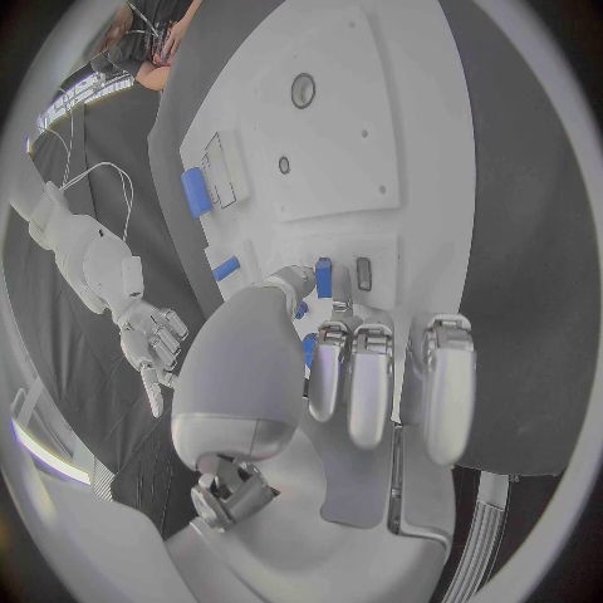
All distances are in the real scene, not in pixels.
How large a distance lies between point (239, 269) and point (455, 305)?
256 millimetres

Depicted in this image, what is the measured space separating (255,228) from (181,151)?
232 mm

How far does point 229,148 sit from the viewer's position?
0.145m

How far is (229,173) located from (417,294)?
207 millimetres

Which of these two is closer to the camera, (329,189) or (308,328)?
(329,189)

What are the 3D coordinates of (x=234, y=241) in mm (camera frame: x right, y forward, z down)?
(-98, 220, -68)

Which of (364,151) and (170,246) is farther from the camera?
(170,246)

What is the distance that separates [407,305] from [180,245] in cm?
60.2

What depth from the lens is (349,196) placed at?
4.37 inches

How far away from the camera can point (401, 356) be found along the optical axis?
6.04 inches

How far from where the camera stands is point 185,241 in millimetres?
403

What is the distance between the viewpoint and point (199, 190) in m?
0.205

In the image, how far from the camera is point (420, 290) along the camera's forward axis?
0.117m

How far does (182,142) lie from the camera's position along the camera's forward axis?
206mm

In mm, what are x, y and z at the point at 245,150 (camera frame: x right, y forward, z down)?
(-64, 149, -132)

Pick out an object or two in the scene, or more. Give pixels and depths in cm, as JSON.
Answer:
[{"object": "small blue peg", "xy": [322, 278], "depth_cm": 13.6}]

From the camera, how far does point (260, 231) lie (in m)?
0.194

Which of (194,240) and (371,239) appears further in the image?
(194,240)
